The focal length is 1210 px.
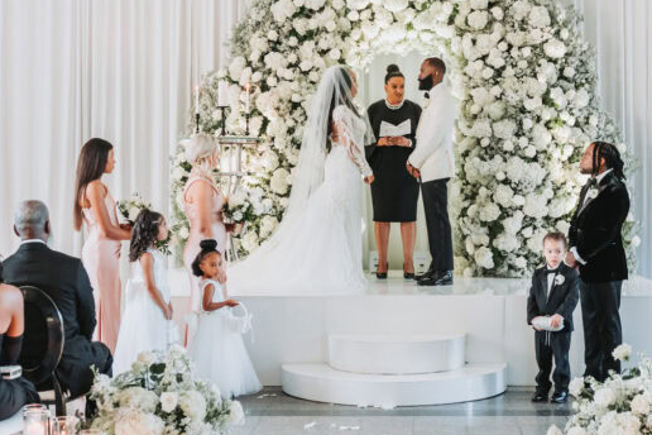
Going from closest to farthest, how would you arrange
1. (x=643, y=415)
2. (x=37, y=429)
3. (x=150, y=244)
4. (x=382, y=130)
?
(x=37, y=429)
(x=643, y=415)
(x=150, y=244)
(x=382, y=130)

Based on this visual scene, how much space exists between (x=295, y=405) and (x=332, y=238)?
58.1 inches

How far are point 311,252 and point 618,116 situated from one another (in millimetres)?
4044

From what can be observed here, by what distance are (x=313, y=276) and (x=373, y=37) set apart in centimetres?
293

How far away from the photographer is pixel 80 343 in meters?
6.25

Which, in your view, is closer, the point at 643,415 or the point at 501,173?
the point at 643,415

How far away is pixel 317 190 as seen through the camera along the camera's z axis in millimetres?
9314

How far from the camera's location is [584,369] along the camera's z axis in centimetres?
853

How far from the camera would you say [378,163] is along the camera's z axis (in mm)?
10512

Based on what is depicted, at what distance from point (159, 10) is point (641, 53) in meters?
4.68

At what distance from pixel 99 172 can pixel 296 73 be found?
11.4ft

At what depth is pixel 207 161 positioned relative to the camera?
8.59 meters

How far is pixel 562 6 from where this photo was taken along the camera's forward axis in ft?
36.8

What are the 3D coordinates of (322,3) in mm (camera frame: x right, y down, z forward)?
(-29, -1951, 11006)

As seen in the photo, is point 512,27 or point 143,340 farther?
point 512,27

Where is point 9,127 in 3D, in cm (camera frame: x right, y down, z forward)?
(-303, -87, 1180)

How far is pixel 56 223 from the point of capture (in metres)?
12.0

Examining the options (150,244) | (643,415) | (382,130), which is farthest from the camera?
(382,130)

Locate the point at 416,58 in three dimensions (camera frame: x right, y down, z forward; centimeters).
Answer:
(90, -159, 1206)

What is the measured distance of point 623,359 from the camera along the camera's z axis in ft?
19.6

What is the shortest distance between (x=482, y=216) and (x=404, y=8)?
80.5 inches

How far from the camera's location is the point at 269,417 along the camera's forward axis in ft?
25.7

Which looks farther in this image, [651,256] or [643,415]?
[651,256]
